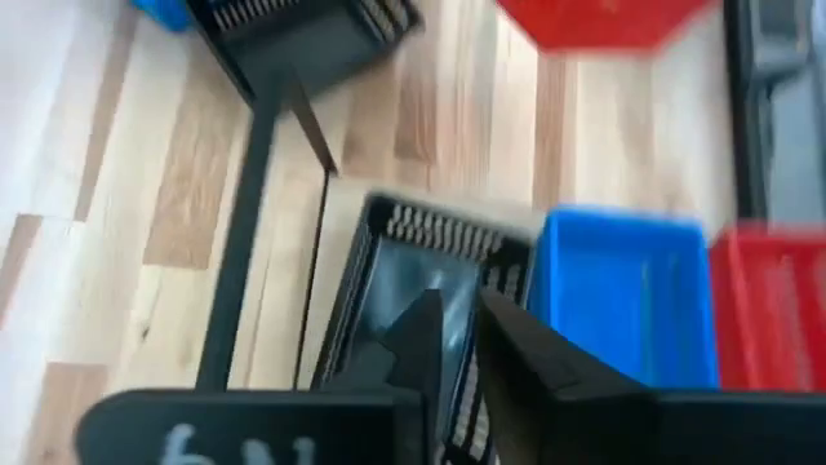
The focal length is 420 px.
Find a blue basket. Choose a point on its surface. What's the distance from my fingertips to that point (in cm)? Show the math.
Where the fingertips would meet: pixel (457, 305), depth ≈ 10.9 cm
Blue basket: pixel (621, 291), depth ≈ 32.8 cm
Forward = object depth - fingertip depth = 32.8 - 10.9 = 21.9 cm
Right of the fingertips ≈ 15.1 cm
Down from the fingertips ≈ 2.6 cm
Total distance = √(forward² + right² + down²) = √(21.9² + 15.1² + 2.6²) = 26.7 cm
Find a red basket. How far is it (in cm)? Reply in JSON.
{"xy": [767, 262], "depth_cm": 34.0}
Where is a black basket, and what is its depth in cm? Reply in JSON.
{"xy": [420, 249], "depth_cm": 30.3}
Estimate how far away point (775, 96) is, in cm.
44.5
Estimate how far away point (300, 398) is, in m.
0.035
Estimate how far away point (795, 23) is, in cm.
46.4
